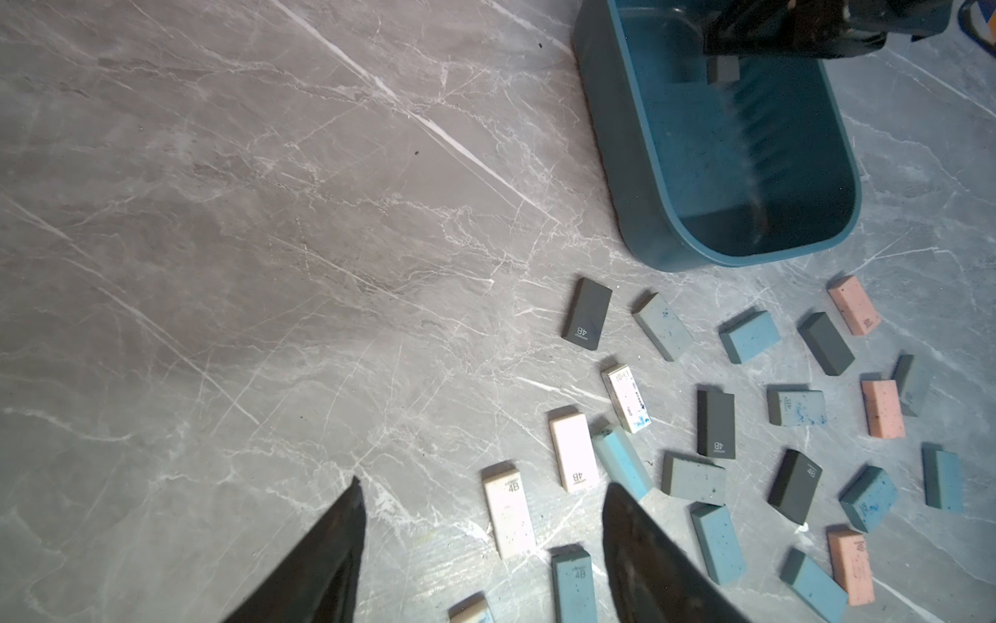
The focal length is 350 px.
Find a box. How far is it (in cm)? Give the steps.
Position in the image: (636, 162)
Edge pixels: (598, 151), (833, 92)
Apparent size = √((833 − 598)² + (151 − 92)²) = 242 px
Physical size ≈ 16.6 cm
Distance = focal length × physical size / apparent size = 350 × 16.6 / 242 = 24.0 cm
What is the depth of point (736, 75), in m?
0.259
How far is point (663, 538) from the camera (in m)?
0.072
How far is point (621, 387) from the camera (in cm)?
24.6
